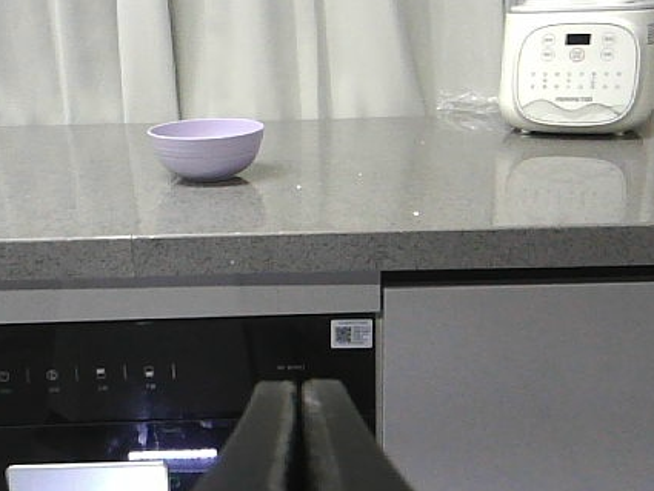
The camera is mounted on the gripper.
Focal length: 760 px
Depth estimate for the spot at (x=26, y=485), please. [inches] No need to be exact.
30 inches
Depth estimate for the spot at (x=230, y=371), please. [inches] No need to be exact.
29 inches
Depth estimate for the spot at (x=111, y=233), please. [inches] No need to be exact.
27 inches
